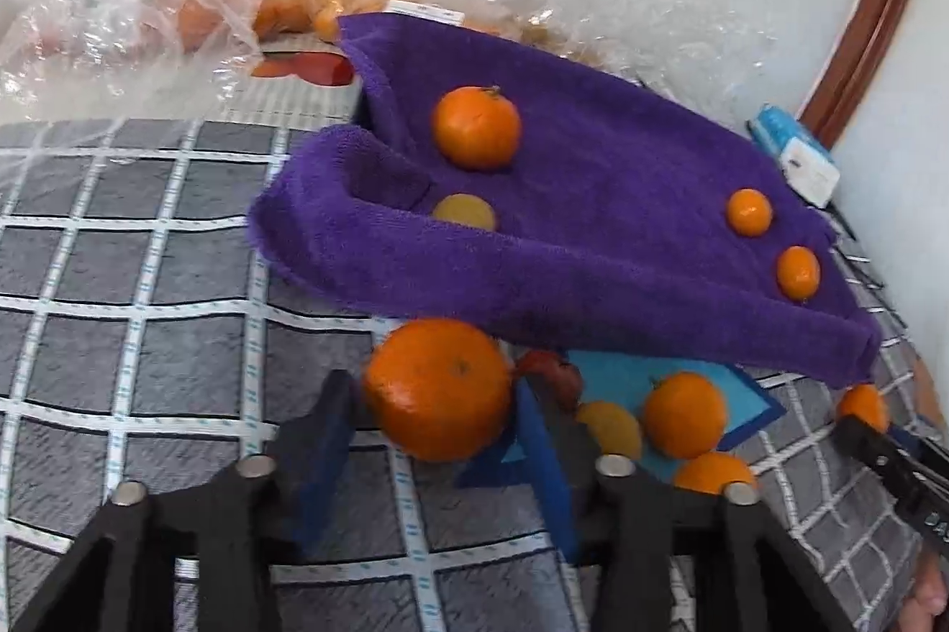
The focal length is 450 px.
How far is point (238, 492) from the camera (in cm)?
6.6
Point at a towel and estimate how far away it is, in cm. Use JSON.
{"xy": [567, 284], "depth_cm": 13.7}
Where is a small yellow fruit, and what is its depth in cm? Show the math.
Pixel: (462, 209)
Edge pixels: (438, 203), (495, 216)
Size in the image = √((495 − 438)² + (216 − 203)²) = 58 px
Real size ≈ 2.1 cm
Depth = focal length × real size ÷ size in the image = 450 × 2.1 ÷ 58 = 16.3 cm
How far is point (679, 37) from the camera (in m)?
0.334
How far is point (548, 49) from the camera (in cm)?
31.3
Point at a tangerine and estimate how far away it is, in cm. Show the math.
Pixel: (439, 385)
Edge pixels: (365, 390), (510, 390)
Size in the image = 510 − 365 = 145 px
Real size ≈ 3.7 cm
Depth = focal length × real size ÷ size in the image = 450 × 3.7 ÷ 145 = 11.5 cm
